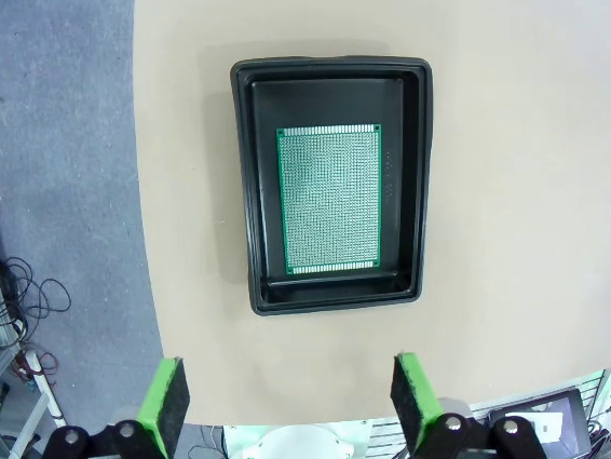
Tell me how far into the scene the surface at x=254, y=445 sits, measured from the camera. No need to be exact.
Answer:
555 millimetres
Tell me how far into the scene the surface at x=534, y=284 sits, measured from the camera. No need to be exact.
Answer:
357 millimetres
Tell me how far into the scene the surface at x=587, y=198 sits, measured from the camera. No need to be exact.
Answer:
330 millimetres
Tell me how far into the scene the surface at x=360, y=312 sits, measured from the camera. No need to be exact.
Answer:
345 millimetres
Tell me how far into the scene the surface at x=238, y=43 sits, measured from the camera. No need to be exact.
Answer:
258 millimetres
